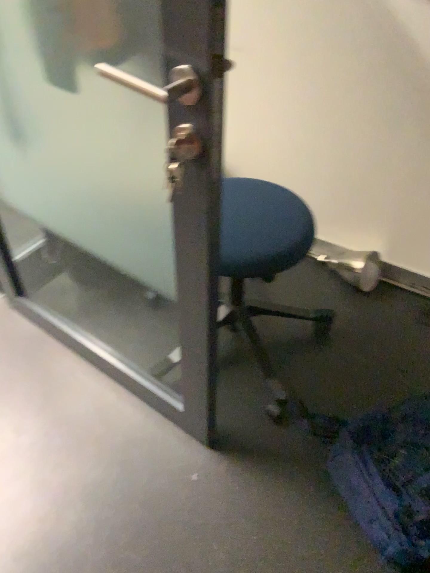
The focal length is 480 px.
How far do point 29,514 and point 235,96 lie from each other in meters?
1.51

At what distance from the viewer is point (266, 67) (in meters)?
1.67

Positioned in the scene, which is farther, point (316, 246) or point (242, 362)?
point (316, 246)

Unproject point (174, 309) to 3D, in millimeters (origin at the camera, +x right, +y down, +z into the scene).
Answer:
(-91, 66, 1107)

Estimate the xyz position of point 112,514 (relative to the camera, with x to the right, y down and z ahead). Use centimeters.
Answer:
(-26, 60, 123)

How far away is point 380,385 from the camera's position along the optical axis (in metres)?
1.53

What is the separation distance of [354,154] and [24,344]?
1.32m

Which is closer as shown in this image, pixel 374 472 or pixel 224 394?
pixel 374 472

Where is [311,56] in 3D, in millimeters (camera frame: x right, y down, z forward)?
(317, -733, 1563)

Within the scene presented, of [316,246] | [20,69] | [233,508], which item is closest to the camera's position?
[20,69]

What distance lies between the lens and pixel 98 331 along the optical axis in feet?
5.48

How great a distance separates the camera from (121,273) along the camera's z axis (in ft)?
6.03

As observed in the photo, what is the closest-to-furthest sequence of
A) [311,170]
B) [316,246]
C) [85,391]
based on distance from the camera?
[85,391] → [311,170] → [316,246]

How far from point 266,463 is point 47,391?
71cm

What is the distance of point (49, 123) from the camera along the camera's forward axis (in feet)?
3.44

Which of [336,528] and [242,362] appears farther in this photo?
[242,362]

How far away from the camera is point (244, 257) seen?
1.20 m

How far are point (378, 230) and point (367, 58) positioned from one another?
24.0 inches

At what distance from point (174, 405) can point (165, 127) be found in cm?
89

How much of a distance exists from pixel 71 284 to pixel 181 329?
891 millimetres

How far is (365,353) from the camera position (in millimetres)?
1619

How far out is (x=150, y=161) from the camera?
2.88 feet

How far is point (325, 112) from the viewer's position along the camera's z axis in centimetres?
165
